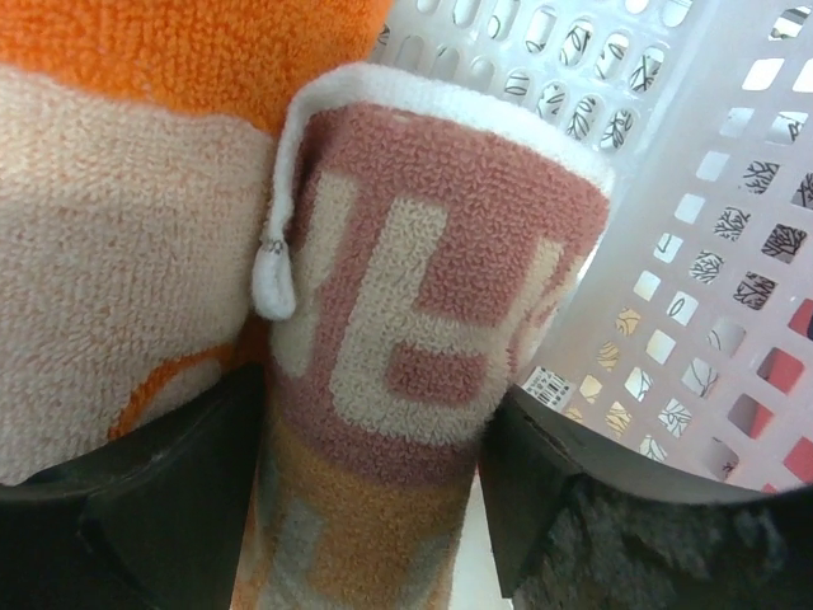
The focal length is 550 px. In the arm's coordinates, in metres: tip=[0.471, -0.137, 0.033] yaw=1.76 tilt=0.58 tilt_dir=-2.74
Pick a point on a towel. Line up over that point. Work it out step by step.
Towel: at (437, 219)
Spot straight below the gripper: (366, 375)
Error right in the picture ≈ 0.019 m
Error up in the picture ≈ 0.049 m
Picture right, in the arm's axes = (cos(yaw), sin(yaw)) = (cos(1.76), sin(1.76)) = (-0.188, 0.982)
Picture up, in the arm's axes = (-sin(yaw), cos(yaw)) = (-0.982, -0.188)
Move = error right × picture right + error up × picture up = 0.019 × (-0.188, 0.982) + 0.049 × (-0.982, -0.188) = (-0.052, 0.009) m
Target = tip + move = (0.471, -0.137) + (-0.052, 0.009) = (0.419, -0.128) m
Distance to move = √((-0.052)² + 0.009²) = 0.053 m
Already lined up (within 0.02 m)? 0.053 ≥ 0.02, so no
